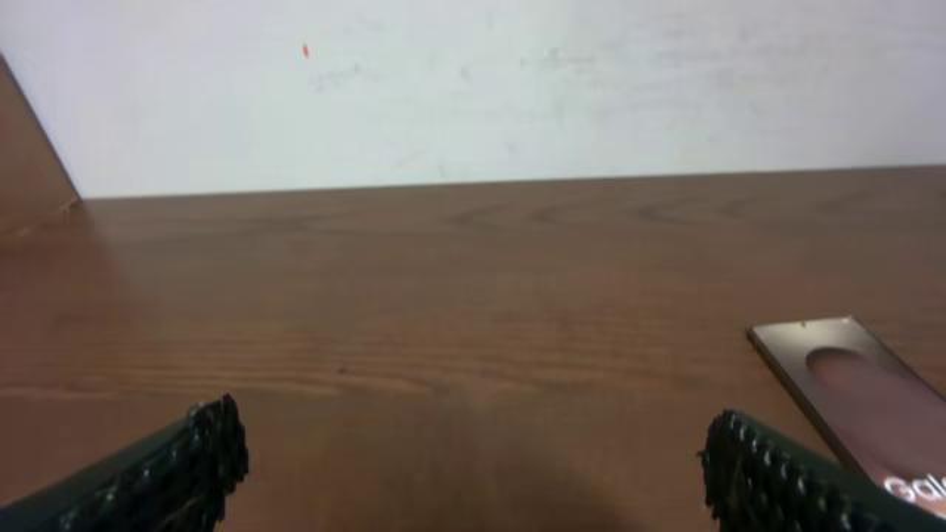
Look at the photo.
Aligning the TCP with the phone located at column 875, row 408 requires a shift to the right.
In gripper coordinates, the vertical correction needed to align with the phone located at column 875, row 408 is 0.125 m down.
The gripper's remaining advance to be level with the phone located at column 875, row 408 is 0.143 m.
